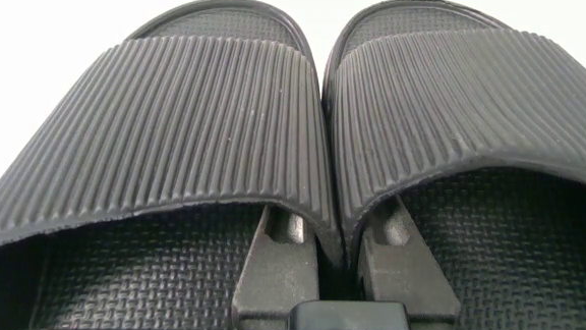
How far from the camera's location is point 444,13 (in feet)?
0.47

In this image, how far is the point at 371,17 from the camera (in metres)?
0.15

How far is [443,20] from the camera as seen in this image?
0.462ft

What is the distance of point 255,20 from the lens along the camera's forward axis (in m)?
0.14
